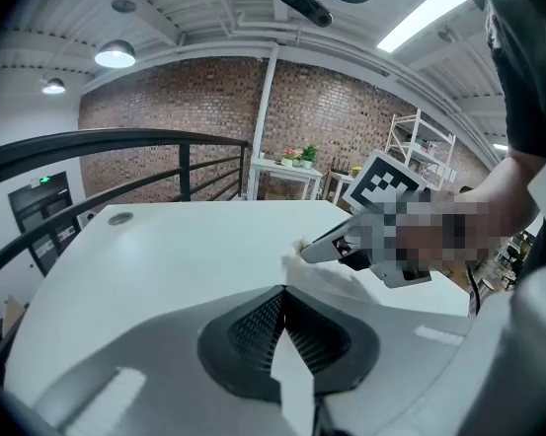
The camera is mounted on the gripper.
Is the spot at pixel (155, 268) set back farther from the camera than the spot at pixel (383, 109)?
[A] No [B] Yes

A

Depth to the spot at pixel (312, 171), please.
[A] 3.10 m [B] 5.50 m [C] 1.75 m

C

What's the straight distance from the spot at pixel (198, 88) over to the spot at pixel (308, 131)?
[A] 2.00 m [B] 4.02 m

A

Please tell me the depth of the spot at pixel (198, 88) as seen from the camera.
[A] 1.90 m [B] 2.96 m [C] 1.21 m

A

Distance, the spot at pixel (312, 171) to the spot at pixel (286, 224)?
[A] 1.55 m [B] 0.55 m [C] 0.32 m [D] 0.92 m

A

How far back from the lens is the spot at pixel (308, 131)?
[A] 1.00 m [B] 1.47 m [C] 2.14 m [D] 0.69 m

C

